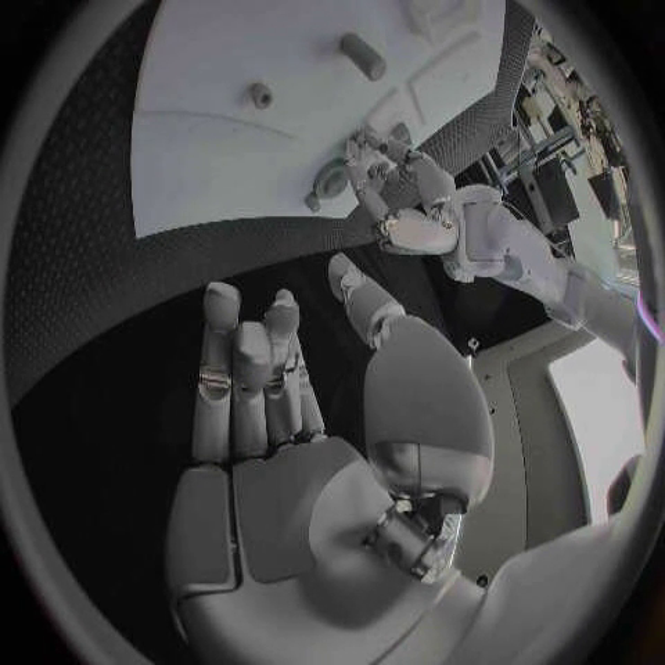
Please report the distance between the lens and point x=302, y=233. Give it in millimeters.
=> About 365 millimeters.
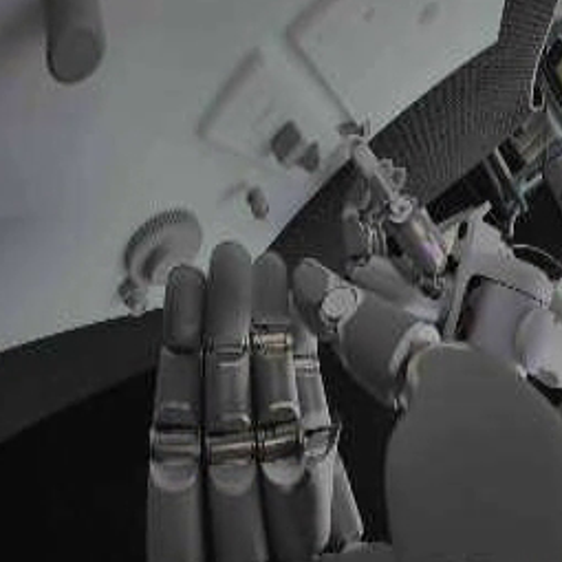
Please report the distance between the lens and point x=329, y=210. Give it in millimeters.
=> About 399 millimeters.
